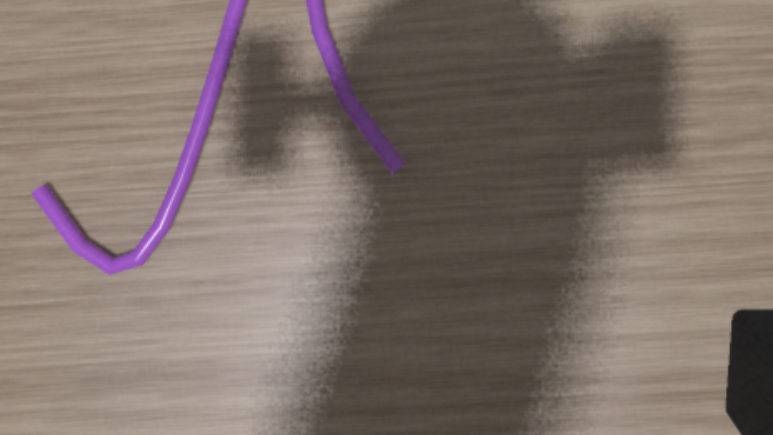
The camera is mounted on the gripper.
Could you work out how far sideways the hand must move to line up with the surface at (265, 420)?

left by 3.6cm

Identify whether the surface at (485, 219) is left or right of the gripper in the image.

right

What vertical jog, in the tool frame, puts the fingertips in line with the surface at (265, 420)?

down by 12.1cm

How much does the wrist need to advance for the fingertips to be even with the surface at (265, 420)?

about 17.0cm

